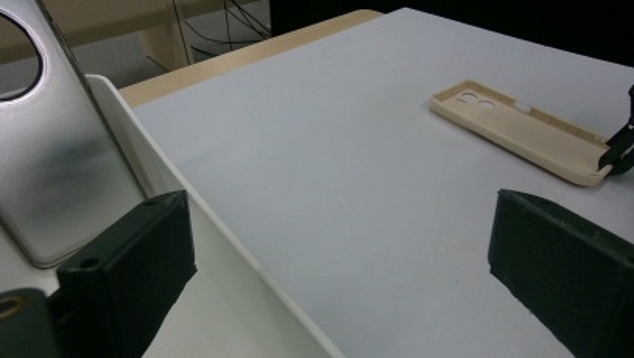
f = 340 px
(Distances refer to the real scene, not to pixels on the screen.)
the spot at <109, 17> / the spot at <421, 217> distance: 164.3 centimetres
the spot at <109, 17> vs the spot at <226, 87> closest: The spot at <226, 87>
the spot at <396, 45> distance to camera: 50.5 centimetres
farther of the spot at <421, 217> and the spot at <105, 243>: The spot at <421, 217>
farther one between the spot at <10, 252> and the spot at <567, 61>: The spot at <567, 61>
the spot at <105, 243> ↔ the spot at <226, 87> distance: 36.9 centimetres
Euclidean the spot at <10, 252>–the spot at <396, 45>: 49.4 centimetres
